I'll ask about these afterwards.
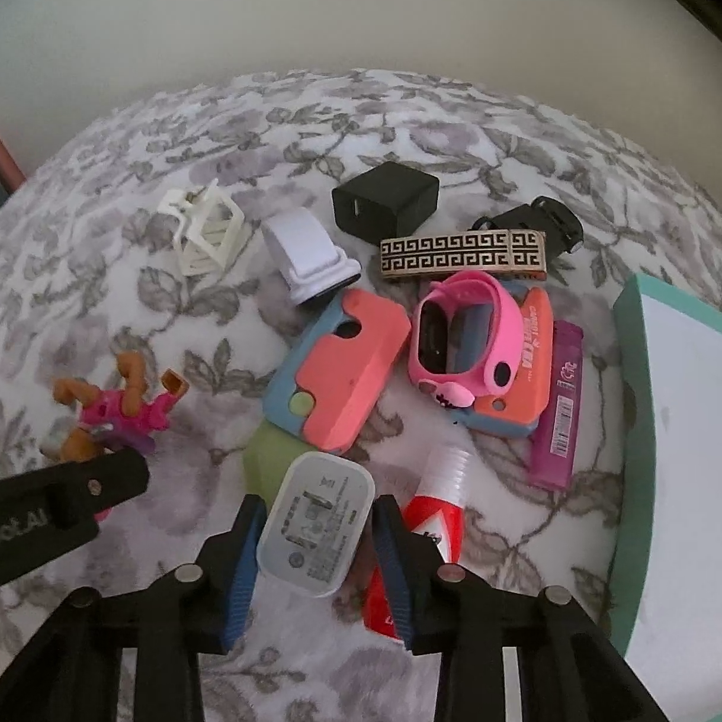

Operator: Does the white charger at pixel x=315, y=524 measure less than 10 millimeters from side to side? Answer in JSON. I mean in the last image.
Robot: {"result": false}
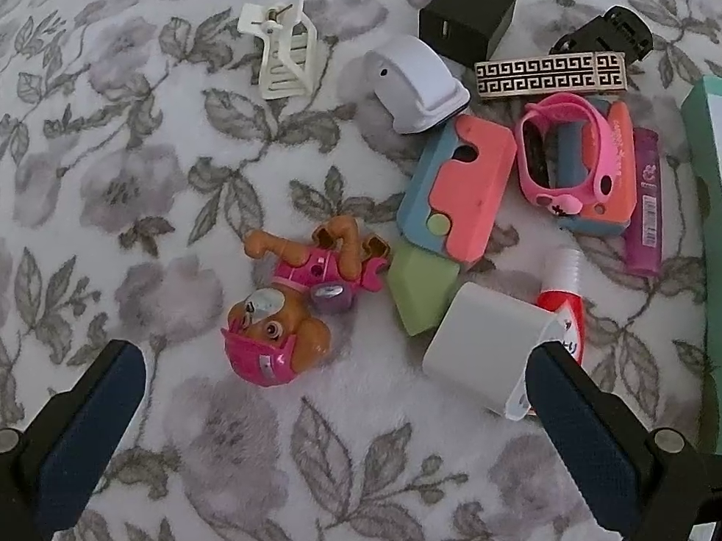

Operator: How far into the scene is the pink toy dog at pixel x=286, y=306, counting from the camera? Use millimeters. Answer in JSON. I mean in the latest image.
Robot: {"result_mm": 174}
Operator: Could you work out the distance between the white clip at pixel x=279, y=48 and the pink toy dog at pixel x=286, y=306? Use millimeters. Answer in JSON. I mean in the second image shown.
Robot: {"result_mm": 131}
